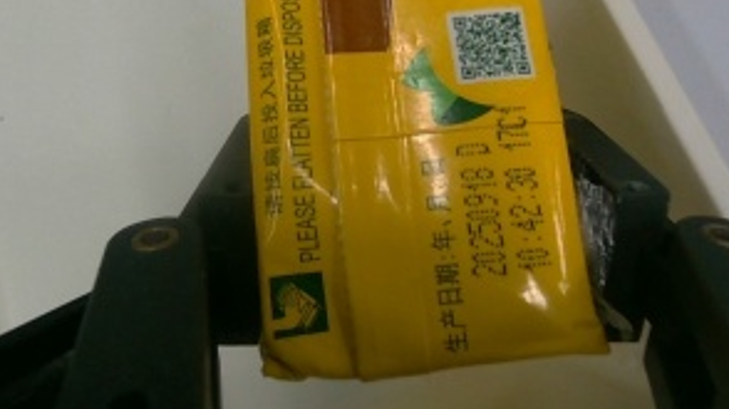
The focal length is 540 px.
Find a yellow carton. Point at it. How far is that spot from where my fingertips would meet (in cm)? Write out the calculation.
Where the fingertips would meet: at (421, 159), depth ≈ 11.2 cm
Yellow carton: at (425, 276), depth ≈ 7.0 cm
Forward = object depth - fingertip depth = 7.0 - 11.2 = -4.2 cm
Right of the fingertips ≈ -0.3 cm
Down from the fingertips ≈ 1.3 cm
Total distance = sqrt(forward^2 + right^2 + down^2) = sqrt((-4.2)^2 + (-0.3)^2 + 1.3^2) = 4.4 cm
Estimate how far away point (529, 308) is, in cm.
6.9
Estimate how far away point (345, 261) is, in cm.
7.0
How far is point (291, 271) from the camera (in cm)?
7.1
